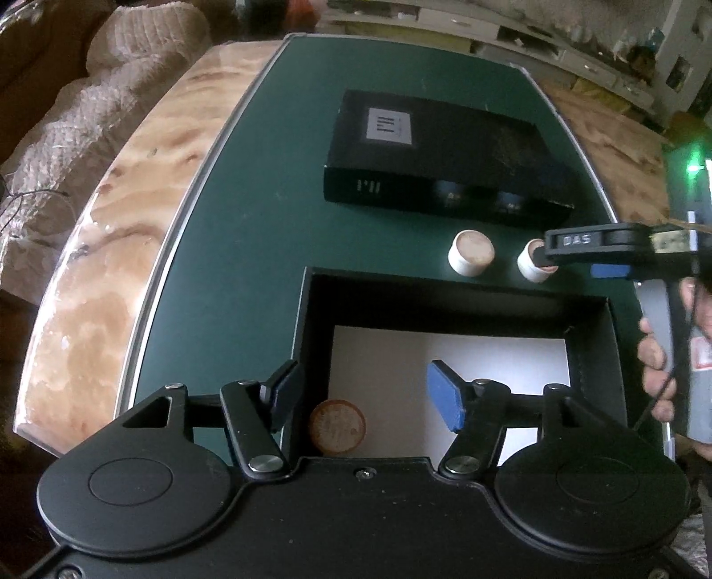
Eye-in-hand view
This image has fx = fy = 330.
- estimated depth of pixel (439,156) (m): 0.31
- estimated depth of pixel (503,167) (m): 0.32
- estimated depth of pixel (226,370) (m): 0.24
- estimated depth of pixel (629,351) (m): 0.28
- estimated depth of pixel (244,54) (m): 0.55
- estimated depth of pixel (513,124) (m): 0.37
